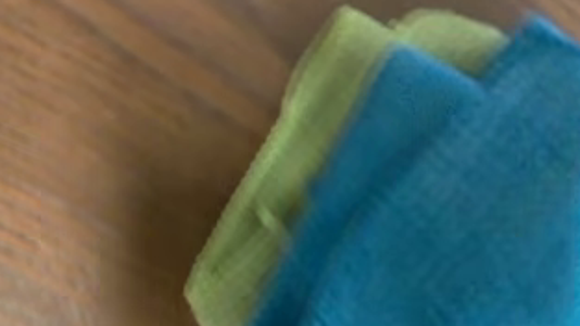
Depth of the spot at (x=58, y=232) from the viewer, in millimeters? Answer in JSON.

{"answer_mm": 171}

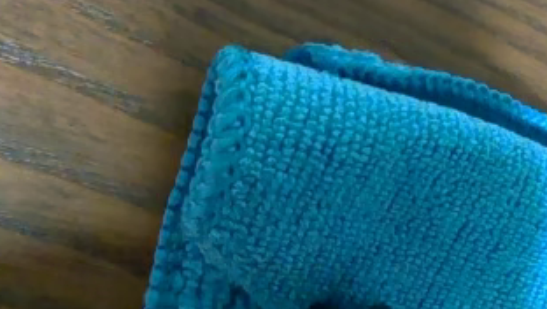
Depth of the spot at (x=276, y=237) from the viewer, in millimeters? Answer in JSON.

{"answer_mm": 86}

